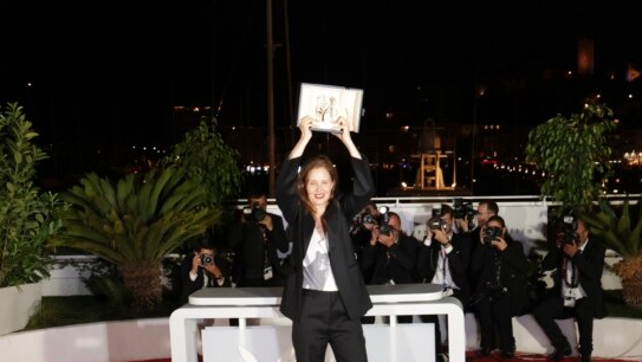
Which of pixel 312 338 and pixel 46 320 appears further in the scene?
pixel 46 320

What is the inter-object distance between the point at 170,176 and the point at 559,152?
468 cm

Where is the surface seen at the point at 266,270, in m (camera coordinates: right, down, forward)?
(-0.58, 0.95, 9.34)

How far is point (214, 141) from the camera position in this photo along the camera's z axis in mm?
12499

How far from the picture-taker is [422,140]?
800 inches

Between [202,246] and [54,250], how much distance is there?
10.6 feet

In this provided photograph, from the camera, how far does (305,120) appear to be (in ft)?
14.5

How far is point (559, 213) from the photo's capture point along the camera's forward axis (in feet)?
35.1

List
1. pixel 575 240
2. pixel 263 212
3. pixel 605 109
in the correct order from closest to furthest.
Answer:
pixel 575 240, pixel 263 212, pixel 605 109

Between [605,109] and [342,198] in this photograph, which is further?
[605,109]

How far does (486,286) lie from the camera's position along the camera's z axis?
7788 mm

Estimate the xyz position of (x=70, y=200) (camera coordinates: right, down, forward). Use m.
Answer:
(-2.65, 0.21, 9.28)

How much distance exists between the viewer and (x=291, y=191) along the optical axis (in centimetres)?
438

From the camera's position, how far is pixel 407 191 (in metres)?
19.5

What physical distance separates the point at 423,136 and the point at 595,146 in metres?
9.82

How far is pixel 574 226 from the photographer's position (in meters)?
7.68

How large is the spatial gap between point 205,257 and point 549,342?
3.24 meters

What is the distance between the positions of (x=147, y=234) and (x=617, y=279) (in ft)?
16.9

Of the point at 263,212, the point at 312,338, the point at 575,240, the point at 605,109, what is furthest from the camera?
the point at 605,109

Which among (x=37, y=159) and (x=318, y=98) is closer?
(x=318, y=98)

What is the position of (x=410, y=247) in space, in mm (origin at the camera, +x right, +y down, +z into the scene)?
(826, 614, 8037)

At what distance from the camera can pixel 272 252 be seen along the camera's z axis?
9510 mm

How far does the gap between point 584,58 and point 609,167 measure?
67.4 m
